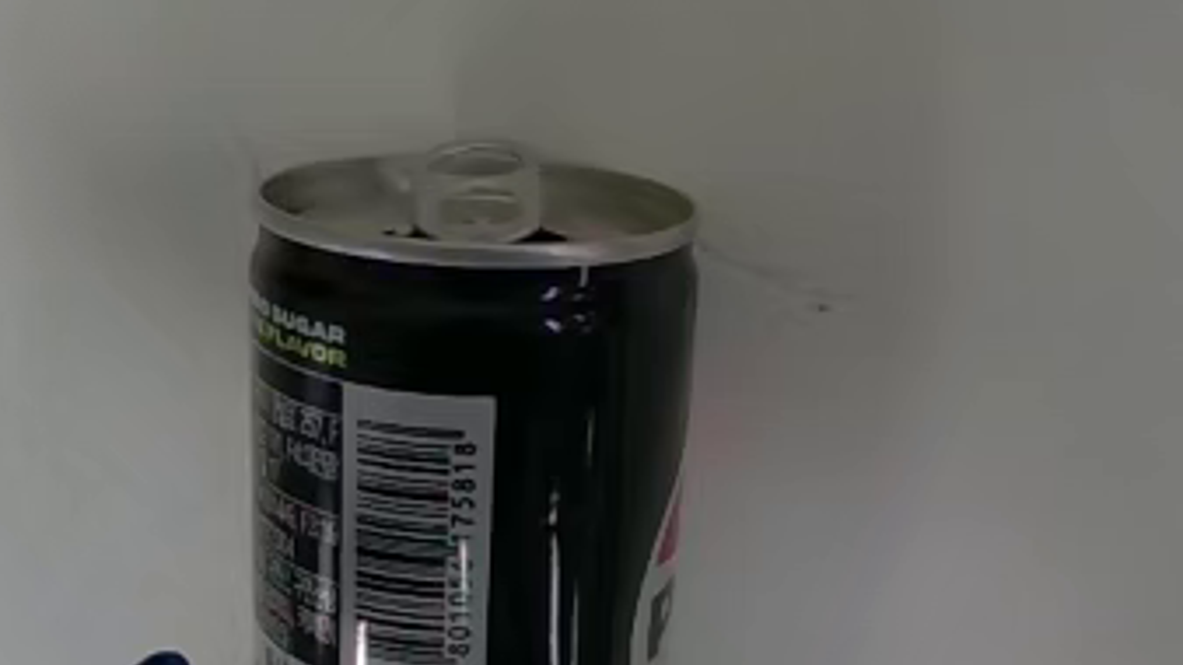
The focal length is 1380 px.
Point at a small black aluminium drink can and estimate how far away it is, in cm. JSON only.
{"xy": [470, 432], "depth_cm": 14.0}
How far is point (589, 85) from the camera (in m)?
0.18
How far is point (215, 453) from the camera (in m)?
0.20
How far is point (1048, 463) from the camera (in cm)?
18.6
